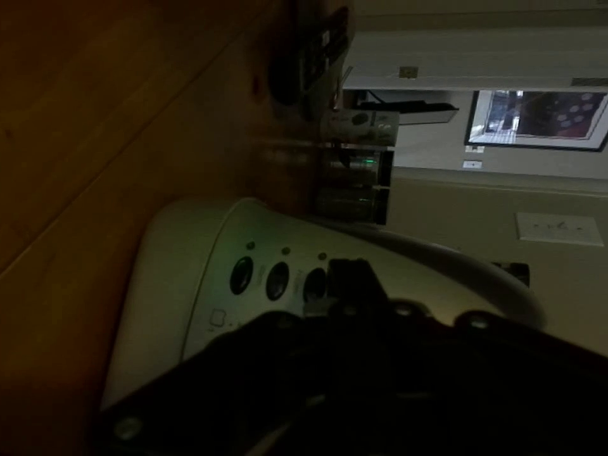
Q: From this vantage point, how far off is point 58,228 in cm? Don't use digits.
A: seventeen centimetres
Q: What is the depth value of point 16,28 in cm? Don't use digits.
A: fourteen centimetres
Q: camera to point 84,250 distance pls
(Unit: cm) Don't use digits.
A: eighteen centimetres
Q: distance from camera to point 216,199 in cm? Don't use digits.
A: twenty-four centimetres
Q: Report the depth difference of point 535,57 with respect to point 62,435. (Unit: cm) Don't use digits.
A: one hundred thirty-two centimetres
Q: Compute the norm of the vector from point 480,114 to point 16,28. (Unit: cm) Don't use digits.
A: two hundred ninety-one centimetres
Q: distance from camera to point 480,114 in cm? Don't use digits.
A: two hundred seventy-seven centimetres
